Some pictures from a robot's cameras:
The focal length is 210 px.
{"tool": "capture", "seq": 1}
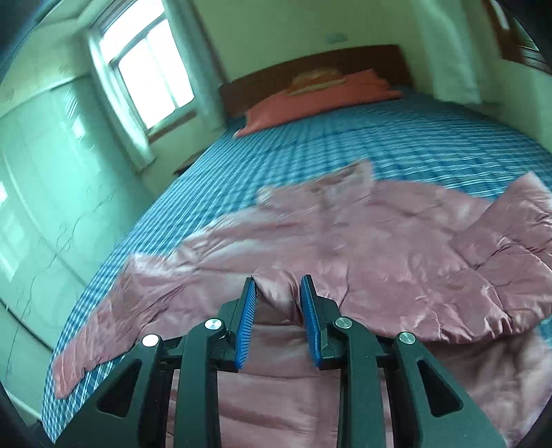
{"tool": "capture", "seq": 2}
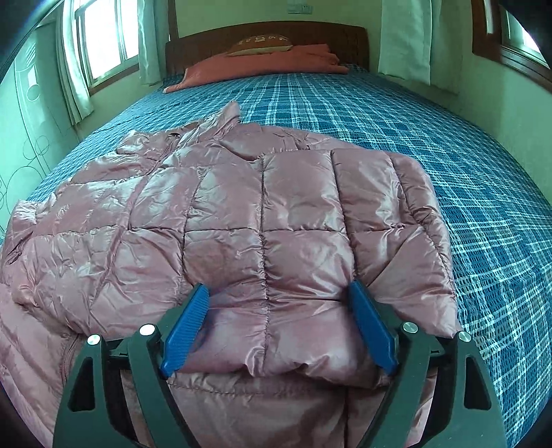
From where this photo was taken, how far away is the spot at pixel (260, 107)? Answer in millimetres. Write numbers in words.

Three hundred eighty-three millimetres.

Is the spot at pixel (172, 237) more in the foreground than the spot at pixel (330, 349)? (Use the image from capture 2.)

No.

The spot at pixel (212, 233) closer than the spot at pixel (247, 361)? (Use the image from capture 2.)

No.

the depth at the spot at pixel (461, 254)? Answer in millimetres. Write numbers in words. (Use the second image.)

One hundred twenty-five millimetres.

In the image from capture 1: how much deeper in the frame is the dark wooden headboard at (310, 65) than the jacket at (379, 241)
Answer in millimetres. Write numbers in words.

Nine hundred forty-one millimetres.

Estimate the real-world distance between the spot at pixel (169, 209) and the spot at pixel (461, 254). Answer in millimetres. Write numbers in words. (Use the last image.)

Two hundred thirty millimetres.

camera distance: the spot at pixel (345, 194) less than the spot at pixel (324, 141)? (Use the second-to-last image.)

Yes.

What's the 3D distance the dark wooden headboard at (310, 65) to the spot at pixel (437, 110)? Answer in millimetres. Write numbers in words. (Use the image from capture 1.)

Nine hundred seventy-nine millimetres.

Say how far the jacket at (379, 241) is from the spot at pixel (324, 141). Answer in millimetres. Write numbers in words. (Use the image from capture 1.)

Four hundred seventy-three millimetres.

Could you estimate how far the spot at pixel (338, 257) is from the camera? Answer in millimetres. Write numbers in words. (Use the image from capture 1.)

Two hundred nine millimetres.

